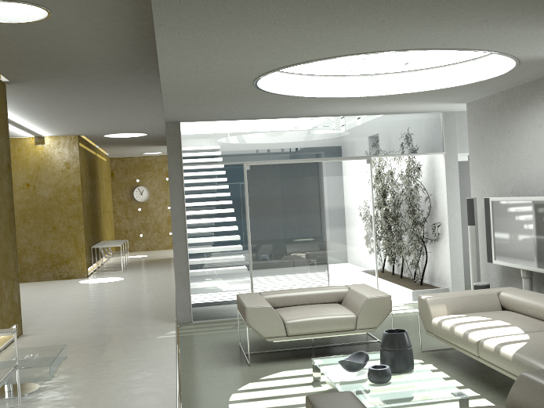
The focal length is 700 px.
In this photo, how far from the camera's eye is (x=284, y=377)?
245 inches

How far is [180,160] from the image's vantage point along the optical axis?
30.7 ft

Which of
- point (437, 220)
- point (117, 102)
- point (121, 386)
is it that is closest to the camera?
point (121, 386)

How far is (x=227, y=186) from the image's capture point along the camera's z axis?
9.45m

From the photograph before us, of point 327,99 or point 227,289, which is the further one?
point 227,289

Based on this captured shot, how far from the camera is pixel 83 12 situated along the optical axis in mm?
6072

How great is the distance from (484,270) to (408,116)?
245cm

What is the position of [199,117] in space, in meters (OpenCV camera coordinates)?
(-0.94, -1.12, 9.06)

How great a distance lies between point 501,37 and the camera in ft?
16.7

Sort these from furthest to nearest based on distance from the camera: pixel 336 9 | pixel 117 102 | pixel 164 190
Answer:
pixel 164 190 → pixel 117 102 → pixel 336 9

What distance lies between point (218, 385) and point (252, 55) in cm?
285

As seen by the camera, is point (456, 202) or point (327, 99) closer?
point (327, 99)

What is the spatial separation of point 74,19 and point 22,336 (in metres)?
4.68

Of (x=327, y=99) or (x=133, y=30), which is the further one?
(x=327, y=99)

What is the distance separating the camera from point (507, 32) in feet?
16.2

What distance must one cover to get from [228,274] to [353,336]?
90.9 inches

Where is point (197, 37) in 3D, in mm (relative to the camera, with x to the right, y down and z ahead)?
(-485, -1097, 4604)

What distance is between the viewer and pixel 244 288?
31.1 feet

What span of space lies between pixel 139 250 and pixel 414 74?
17.9 meters

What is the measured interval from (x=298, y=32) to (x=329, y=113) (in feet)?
15.9

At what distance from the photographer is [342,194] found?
9630 mm

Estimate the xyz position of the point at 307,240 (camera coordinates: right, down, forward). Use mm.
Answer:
(493, 508, 9560)

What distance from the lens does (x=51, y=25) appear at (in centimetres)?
643
